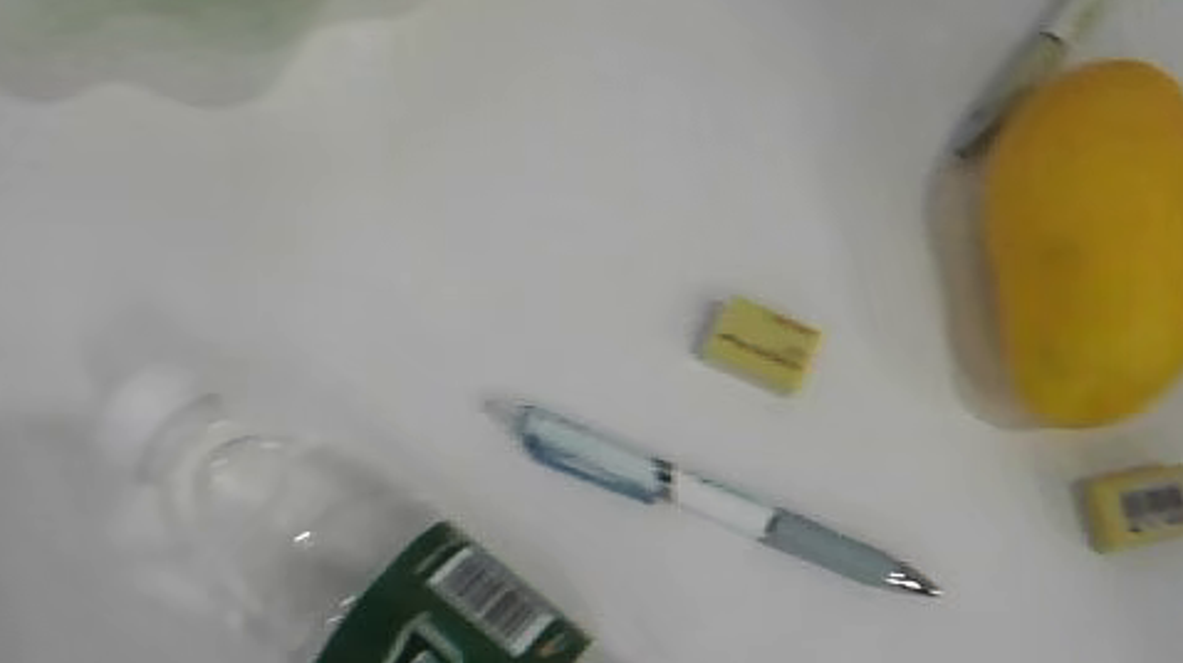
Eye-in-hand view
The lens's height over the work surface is 365mm.
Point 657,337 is 0mm above the work surface.
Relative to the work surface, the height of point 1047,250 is 40mm.
